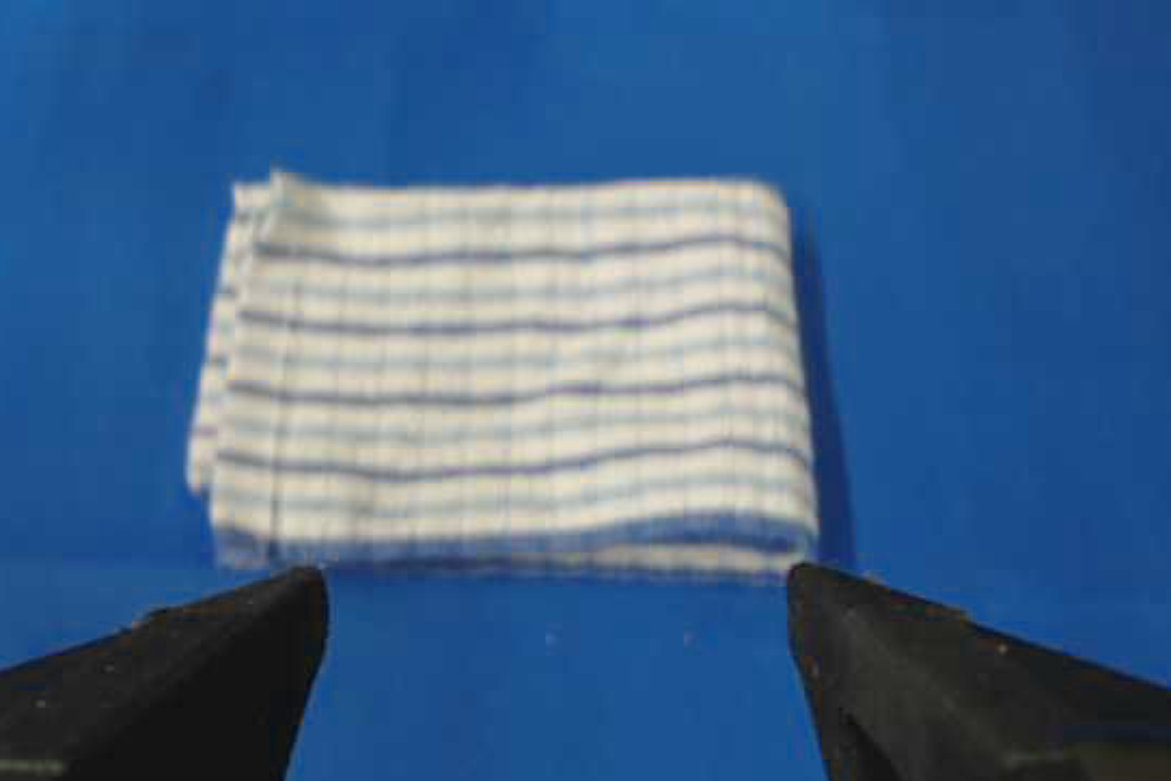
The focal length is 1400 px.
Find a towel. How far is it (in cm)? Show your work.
Location: (512, 370)
Endpoints: (200, 374), (830, 383)
Size in the image = √((830 - 200)² + (383 - 374)²) = 630 px
True size ≈ 19.0 cm
Distance from the camera = focal length × true size / size in the image = 1400 × 19.0 / 630 = 42.2 cm
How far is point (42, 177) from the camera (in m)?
0.461
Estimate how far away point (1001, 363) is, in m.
0.439
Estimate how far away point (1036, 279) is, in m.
0.458
